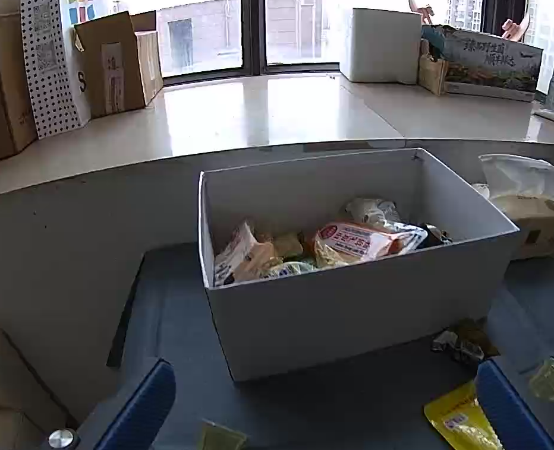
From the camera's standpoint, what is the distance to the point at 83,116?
0.660 meters

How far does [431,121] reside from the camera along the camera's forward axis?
21.20 inches

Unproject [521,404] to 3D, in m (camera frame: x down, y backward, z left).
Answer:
(0.045, -0.069, -0.061)

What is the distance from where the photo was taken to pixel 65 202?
45.8 centimetres

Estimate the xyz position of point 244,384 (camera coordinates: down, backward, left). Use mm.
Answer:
(147, -317, 34)

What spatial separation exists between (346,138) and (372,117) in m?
0.112

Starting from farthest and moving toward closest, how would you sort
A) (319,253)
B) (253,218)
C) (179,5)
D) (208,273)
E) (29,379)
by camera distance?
(179,5), (29,379), (253,218), (319,253), (208,273)

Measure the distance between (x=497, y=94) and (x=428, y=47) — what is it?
0.213 meters

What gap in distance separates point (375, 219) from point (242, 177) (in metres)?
0.165

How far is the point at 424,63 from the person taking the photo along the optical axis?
28.59 inches

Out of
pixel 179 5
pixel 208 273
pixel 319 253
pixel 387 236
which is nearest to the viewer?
pixel 208 273

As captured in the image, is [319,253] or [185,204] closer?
[319,253]

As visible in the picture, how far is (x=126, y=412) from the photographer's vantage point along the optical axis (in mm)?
80

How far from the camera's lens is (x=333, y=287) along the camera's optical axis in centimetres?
27.5

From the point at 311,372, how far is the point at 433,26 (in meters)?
0.767

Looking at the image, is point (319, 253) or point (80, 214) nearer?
point (319, 253)

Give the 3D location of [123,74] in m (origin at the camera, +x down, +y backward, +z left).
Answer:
(-0.312, -0.666, 0.324)

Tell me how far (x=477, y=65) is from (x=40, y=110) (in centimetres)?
95.2

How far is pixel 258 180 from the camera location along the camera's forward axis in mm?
442

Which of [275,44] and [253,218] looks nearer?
[253,218]

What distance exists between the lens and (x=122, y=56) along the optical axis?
0.643 m

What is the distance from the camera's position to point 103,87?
0.673m

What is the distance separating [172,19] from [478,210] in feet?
2.907
